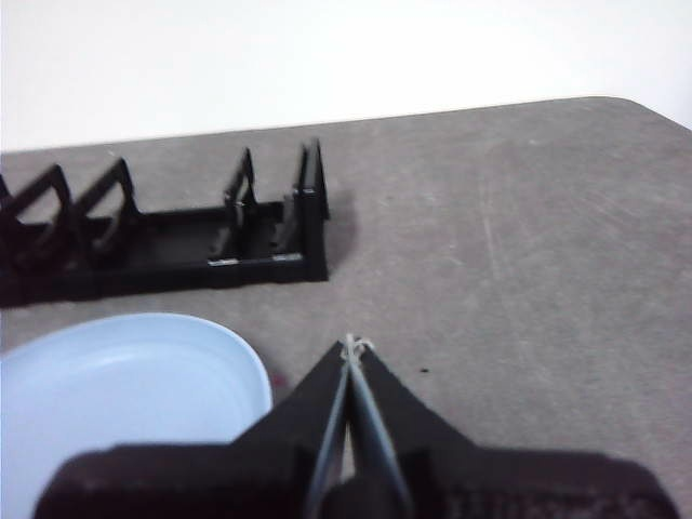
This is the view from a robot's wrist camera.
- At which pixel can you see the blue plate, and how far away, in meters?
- <120, 390>, 0.300 metres
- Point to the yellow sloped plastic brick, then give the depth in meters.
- I don't see any yellow sloped plastic brick in this image.
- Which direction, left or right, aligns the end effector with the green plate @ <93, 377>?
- I don't see any green plate in this image.
